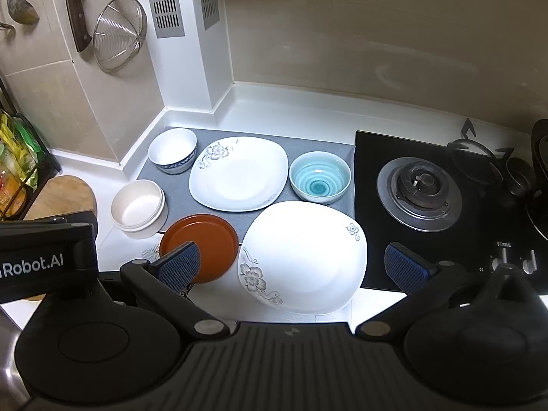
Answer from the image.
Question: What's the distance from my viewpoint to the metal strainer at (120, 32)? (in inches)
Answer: 16.5 inches from the camera.

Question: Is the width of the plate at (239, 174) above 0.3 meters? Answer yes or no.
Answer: no

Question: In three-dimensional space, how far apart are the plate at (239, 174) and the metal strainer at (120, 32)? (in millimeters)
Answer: About 395 millimeters.

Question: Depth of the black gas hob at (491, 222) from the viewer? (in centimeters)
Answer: It's 52.3 centimeters away.

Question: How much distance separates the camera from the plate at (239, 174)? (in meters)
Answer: The plate at (239, 174) sits about 0.610 meters away.

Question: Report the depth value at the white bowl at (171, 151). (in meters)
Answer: Approximately 0.596 meters.

